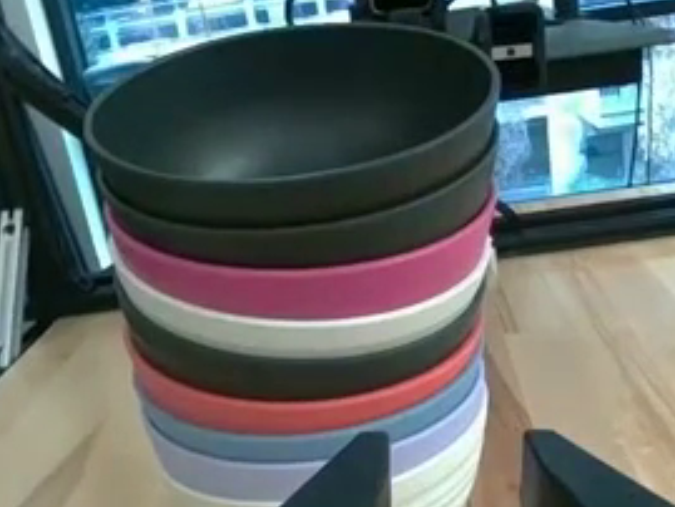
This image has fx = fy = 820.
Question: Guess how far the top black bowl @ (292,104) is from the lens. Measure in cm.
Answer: It's roughly 36.7 cm from the lens.

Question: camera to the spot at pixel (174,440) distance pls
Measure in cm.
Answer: 31.3 cm or so.

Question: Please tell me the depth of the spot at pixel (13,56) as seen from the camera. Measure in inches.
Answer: 29.2 in.

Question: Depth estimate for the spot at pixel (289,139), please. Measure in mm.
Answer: Around 364 mm.

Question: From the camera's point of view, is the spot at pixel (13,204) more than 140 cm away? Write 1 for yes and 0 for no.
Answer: 0

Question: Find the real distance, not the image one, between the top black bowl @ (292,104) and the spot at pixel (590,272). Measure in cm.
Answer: The distance is about 40.5 cm.

